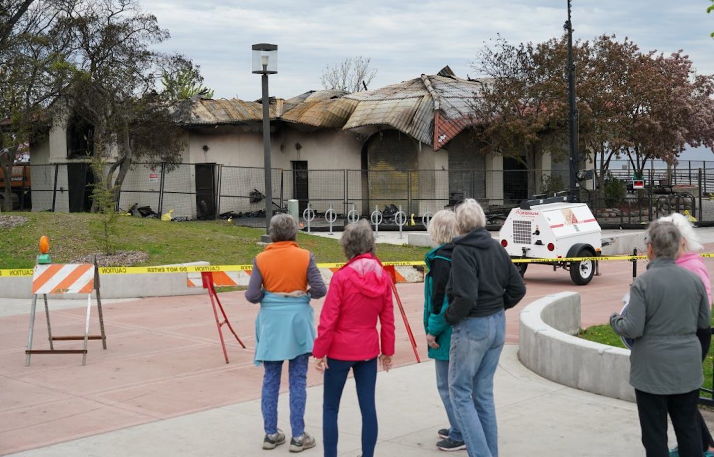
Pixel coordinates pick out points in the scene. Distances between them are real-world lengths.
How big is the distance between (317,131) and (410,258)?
17.5 metres

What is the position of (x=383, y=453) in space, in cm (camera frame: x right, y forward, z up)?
(19, 616, -160)

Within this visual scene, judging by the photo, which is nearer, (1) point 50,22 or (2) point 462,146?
(1) point 50,22

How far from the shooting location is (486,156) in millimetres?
36312

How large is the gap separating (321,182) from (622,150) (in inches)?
701

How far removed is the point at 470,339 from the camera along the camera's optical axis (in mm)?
5488

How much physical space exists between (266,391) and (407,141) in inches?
1150

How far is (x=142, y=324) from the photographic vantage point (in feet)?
39.2

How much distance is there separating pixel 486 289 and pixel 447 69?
36154 millimetres

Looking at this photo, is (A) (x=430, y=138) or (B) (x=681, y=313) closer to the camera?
(B) (x=681, y=313)

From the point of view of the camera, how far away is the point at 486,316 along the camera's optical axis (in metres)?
5.49

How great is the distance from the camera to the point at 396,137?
3509 cm

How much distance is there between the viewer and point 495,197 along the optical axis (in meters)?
34.7

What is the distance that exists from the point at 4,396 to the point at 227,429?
2506mm

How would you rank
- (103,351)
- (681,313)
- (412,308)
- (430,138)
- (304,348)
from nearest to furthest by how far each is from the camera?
(681,313), (304,348), (103,351), (412,308), (430,138)

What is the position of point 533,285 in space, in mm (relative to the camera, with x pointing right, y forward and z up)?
(3390, 16609, -1096)

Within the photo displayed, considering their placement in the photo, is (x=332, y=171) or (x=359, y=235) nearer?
(x=359, y=235)

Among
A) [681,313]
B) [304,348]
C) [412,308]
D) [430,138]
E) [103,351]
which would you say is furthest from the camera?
[430,138]

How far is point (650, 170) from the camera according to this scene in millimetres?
36656

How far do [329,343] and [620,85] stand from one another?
32644 mm

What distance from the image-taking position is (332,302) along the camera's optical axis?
5504 mm

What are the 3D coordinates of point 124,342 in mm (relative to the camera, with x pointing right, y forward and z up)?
(-2843, 10570, -1395)

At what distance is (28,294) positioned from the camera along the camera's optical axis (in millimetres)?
14633
